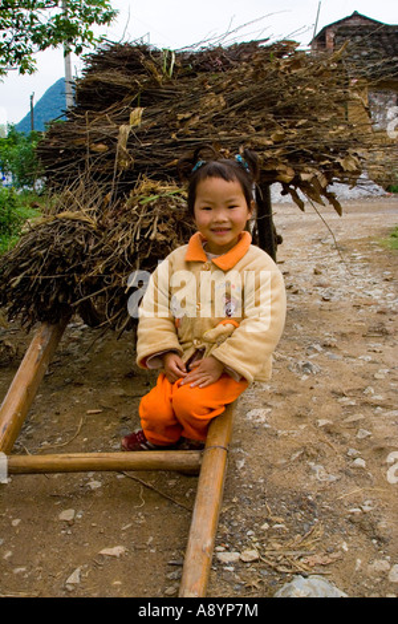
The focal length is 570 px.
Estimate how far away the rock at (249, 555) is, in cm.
184.3
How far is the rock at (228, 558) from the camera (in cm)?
184.5
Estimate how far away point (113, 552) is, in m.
1.882
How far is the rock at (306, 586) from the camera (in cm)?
160.6
